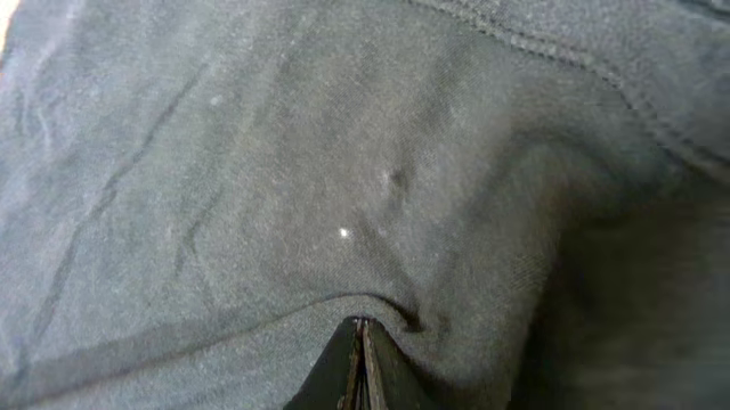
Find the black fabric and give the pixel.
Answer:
(285, 171)

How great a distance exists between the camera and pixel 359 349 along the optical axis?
84 mm

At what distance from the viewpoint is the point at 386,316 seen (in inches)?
3.83
